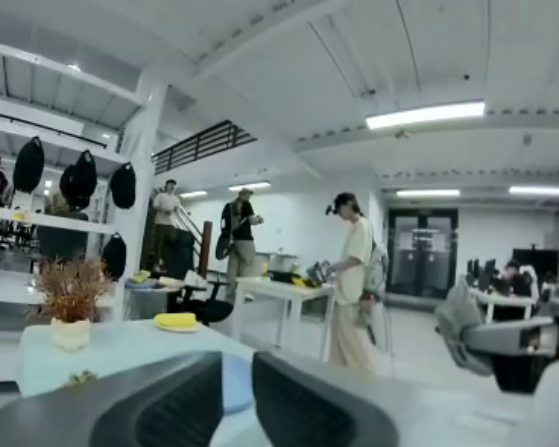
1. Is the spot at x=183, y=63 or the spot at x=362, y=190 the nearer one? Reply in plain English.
The spot at x=183, y=63 is the nearer one.
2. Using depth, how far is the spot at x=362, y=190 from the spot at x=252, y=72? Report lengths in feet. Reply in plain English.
Close to 10.6ft.
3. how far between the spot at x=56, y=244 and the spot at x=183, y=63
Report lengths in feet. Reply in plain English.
My estimate is 7.4ft.
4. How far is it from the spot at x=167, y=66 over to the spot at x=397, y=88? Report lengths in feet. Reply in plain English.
I'd say 8.5ft.
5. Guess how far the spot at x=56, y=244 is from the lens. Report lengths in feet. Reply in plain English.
That's 4.1ft.
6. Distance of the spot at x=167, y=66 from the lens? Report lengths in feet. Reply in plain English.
Roughly 6.5ft.
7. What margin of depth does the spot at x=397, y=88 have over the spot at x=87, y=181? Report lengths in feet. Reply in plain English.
My estimate is 5.0ft.
